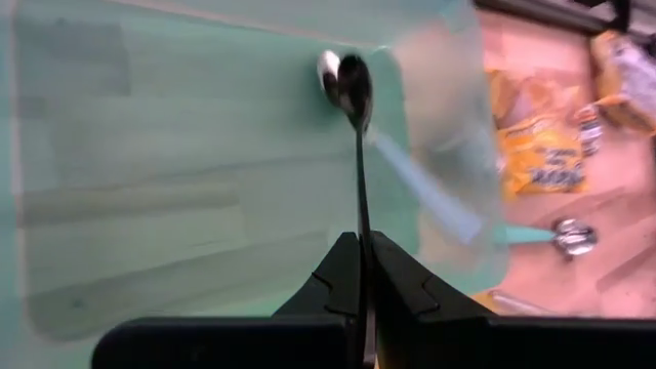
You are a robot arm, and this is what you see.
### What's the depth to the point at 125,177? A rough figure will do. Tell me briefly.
About 16 cm from the camera.

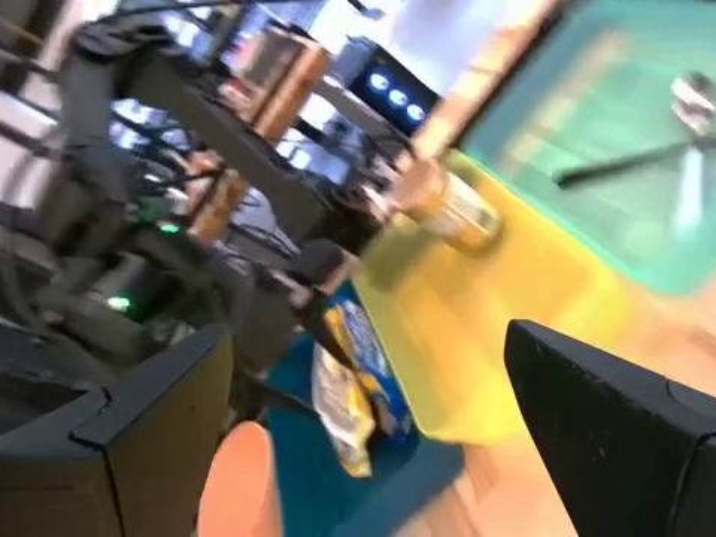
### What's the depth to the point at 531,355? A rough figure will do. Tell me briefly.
About 10 cm from the camera.

